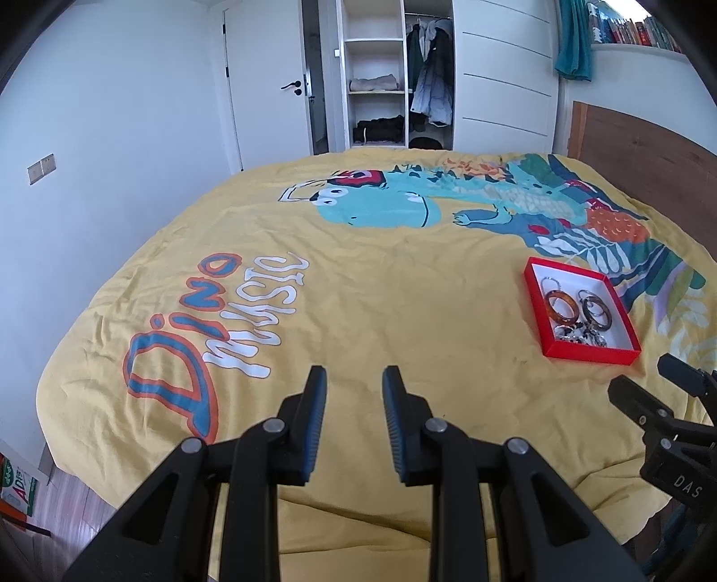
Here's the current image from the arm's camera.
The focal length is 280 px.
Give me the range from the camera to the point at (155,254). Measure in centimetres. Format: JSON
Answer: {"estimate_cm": 60.6}
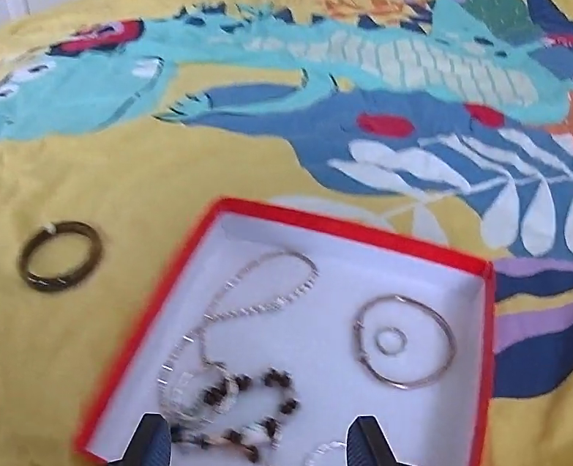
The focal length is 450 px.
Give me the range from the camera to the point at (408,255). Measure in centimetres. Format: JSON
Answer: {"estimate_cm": 30.9}
